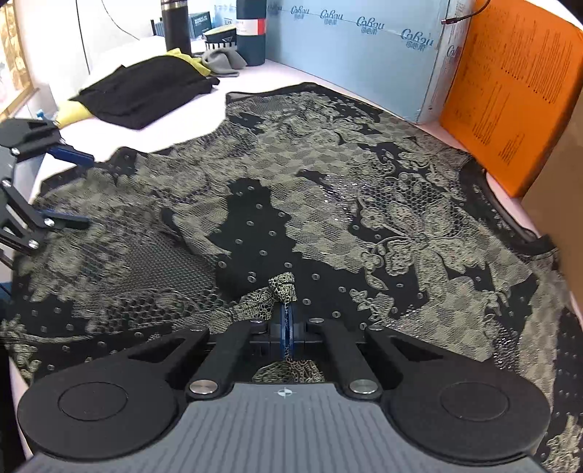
how far away is the pale pinkish-white table near (175, 138) from the camera in this shot
No need to be exact. Tell me briefly. Close to 12 inches.
Which of the two, the surface at (122, 166) or the surface at (131, 91), is further from the camera? Answer in a sentence. The surface at (131, 91) is the farther one.
Tell me the distance from the viewpoint to the surface at (146, 130). No need to be exact. Tell me briefly. 13 inches or so.
